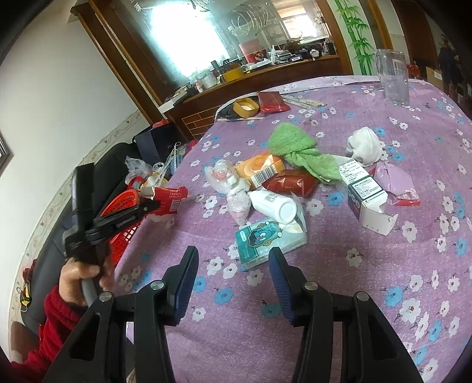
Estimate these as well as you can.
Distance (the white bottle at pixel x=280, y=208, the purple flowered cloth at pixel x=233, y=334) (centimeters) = 14.5
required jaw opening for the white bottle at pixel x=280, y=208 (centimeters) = 2.7
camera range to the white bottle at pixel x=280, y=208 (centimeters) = 18.4
